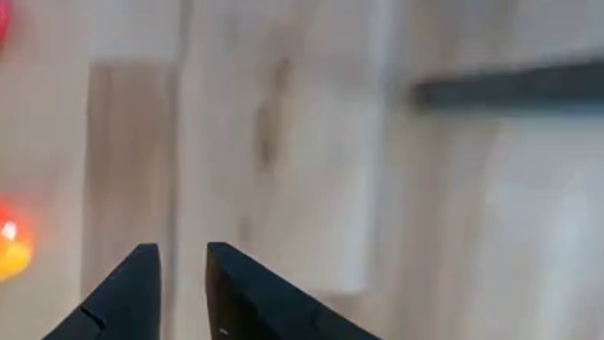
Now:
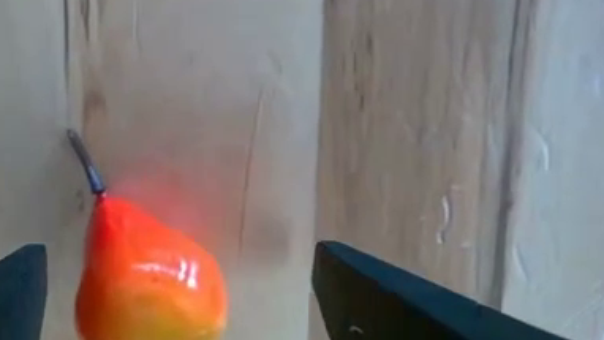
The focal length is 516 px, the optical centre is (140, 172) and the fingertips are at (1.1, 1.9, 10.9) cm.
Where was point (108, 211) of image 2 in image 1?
out of view
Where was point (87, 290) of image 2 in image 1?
out of view
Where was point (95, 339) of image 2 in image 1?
out of view
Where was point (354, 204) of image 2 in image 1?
[102, 207]
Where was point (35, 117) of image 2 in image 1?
out of view
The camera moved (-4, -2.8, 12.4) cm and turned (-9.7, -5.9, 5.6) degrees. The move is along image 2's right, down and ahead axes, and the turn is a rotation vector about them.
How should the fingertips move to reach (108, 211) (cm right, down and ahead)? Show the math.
Match in image 1: out of view, so can't triangulate
Depth ≈ 10.2 cm
Right of the camera = (x - centre x) × depth / focal length = (108 - 140) × 10.2 / 516 = -0.6 cm
Down from the camera = (y - centre y) × depth / focal length = (211 - 172) × 10.2 / 516 = 0.8 cm
From the fingertips = (right, down, depth) - fingertips = (-0.6, 0.8, 10.2) - (1.1, 1.9, 10.9) = (-1.7, -1.1, -0.7) cm
Is that point where the fingertips would close? maybe
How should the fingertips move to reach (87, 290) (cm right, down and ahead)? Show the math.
Match in image 1: out of view, so can't triangulate
Depth ≈ 9.3 cm
Right of the camera = (x - centre x) × depth / focal length = (87 - 140) × 9.3 / 516 = -1.0 cm
Down from the camera = (y - centre y) × depth / focal length = (290 - 172) × 9.3 / 516 = 2.1 cm
From the fingertips = (right, down, depth) - fingertips = (-1.0, 2.1, 9.3) - (1.1, 1.9, 10.9) = (-2.1, 0.2, -1.6) cm
Is that point where the fingertips would close? maybe
